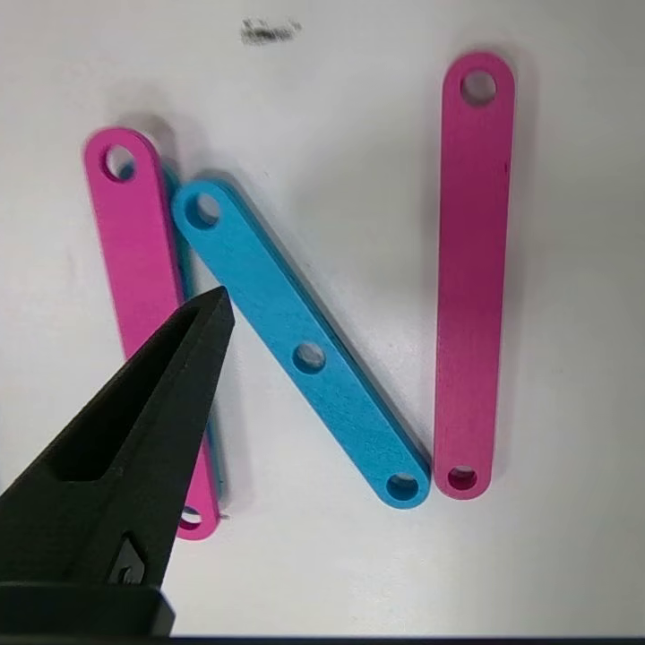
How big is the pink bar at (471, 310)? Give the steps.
True size ≈ 12.6 cm
Edge pixels: (465, 498), (480, 52)
Apparent size = √((480 - 465)² + (498 - 52)²) = 446 px
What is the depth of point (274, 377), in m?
0.18
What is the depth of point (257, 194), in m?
0.16
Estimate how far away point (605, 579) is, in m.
0.20
